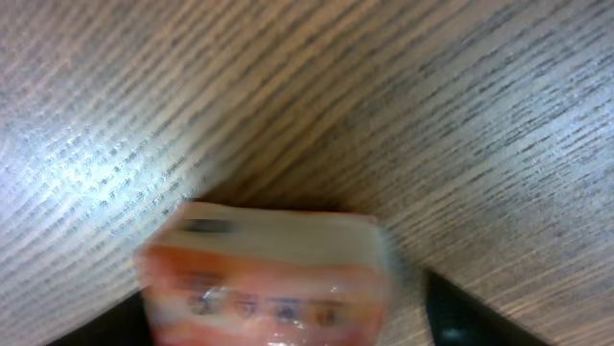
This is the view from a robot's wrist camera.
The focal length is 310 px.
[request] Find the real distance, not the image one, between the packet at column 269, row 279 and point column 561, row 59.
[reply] 8.5 centimetres
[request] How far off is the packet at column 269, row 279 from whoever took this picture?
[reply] 6.6 centimetres
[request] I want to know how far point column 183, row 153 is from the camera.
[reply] 8.4 centimetres
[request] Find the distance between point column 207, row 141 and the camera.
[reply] 8.2 centimetres
